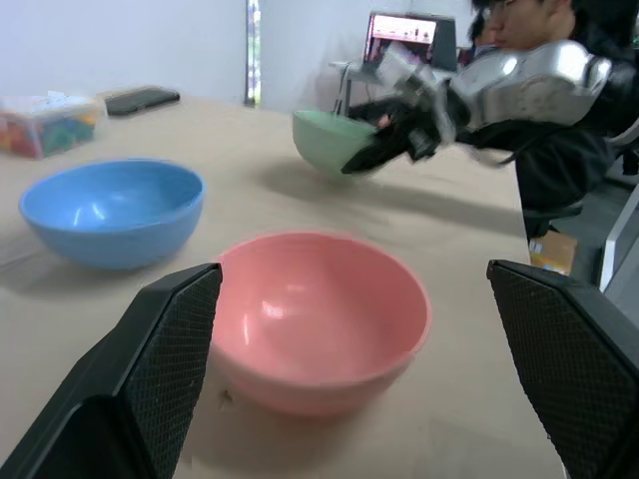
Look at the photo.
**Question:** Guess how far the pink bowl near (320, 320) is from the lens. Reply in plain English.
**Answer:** The camera sees the pink bowl near (320, 320) at a depth of 28.1 cm.

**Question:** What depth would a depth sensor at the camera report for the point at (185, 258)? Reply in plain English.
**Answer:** The photo places the point at (185, 258) at a depth of 33.9 cm.

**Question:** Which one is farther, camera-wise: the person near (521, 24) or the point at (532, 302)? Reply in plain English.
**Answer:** Of the person near (521, 24) and the point at (532, 302), the more distant from the viewpoint is the person near (521, 24).

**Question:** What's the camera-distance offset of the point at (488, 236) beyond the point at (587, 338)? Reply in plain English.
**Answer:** Seen from the camera, the point at (488, 236) lies further off than the point at (587, 338) by about 36.1 cm.

